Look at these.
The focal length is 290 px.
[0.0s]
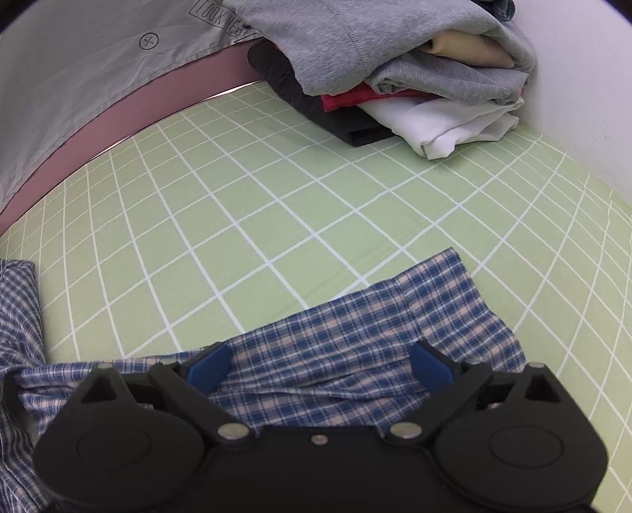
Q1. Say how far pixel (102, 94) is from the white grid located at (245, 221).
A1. My estimate is 32.1 cm.

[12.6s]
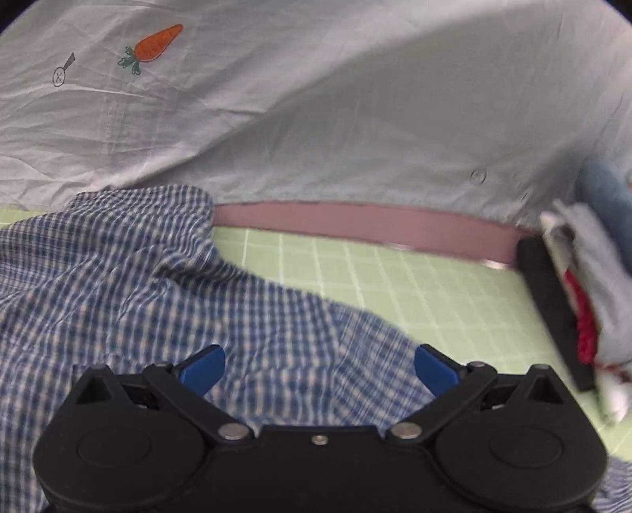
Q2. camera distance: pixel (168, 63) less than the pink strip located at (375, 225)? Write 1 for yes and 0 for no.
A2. 1

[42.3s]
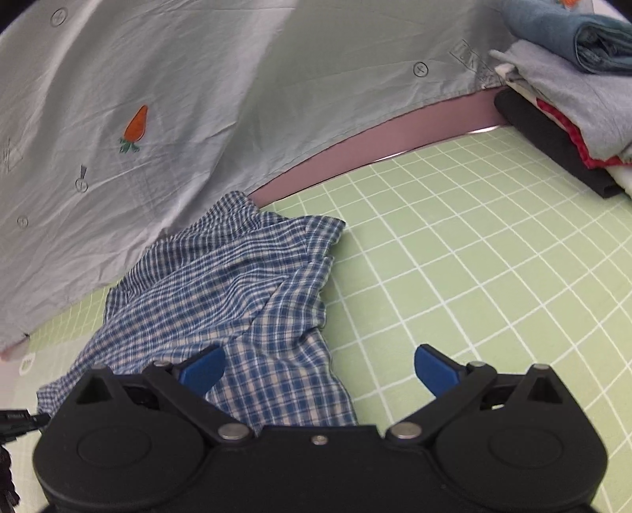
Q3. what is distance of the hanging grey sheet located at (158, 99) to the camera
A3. Its depth is about 29.3 cm.

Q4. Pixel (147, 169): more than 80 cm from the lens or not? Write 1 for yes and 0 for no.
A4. 0

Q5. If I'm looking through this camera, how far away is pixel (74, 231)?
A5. About 38.3 cm.

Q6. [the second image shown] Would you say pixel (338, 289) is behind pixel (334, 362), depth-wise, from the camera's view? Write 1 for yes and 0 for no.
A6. 1

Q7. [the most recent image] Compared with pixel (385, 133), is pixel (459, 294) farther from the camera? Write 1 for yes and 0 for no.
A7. 0

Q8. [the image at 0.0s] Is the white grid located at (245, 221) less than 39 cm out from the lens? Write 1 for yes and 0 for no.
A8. 1

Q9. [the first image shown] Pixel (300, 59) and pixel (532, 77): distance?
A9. Straight line: 35.0 cm.

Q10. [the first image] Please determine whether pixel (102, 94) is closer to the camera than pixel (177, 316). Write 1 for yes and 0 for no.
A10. 0

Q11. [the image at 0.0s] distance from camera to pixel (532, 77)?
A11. About 27.2 cm.

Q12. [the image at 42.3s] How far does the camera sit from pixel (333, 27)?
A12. That's 29.6 cm.

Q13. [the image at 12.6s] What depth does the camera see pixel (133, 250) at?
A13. Close to 20.5 cm.

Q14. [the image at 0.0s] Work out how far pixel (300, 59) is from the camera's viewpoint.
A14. Depth: 18.8 cm.

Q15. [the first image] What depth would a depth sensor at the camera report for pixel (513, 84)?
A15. Looks like 21.0 cm.

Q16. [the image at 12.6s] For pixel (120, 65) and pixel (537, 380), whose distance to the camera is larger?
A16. Pixel (120, 65) is farther.

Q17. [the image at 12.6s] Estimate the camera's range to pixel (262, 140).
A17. I'd estimate 28.8 cm.

